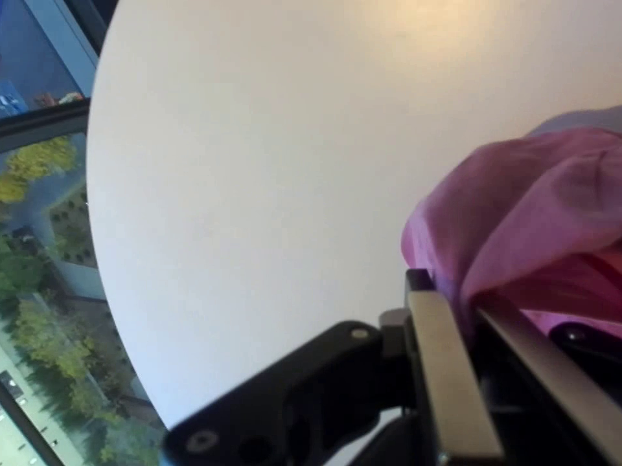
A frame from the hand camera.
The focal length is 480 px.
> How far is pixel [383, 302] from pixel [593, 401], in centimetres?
Around 30.9 cm
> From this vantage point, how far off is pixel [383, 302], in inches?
Around 15.4 in
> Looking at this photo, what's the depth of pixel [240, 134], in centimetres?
Around 38.8 cm
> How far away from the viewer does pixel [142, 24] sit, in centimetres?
Around 38.9 cm
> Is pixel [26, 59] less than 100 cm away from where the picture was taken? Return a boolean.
False
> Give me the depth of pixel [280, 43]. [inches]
Around 13.1 in
